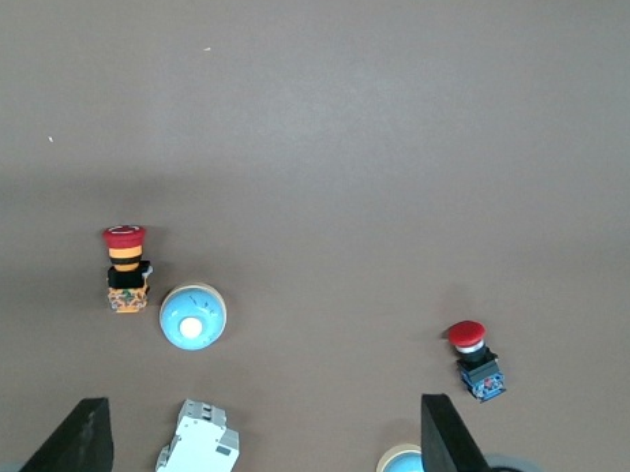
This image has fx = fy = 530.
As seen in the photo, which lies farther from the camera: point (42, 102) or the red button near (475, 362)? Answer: The red button near (475, 362).
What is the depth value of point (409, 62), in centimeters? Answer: Around 51.6 centimeters.
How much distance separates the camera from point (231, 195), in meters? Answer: Around 0.511 meters.
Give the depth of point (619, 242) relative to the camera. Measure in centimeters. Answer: Around 58.6 centimeters.
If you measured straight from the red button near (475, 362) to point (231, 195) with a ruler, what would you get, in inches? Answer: Around 12.0 inches.
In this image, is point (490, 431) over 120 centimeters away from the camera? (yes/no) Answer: No.
